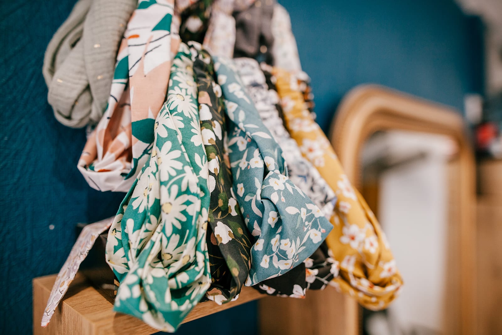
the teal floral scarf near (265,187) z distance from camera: 28.9 centimeters
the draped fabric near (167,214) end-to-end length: 21.5 centimeters
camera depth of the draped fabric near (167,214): 23.8 centimeters
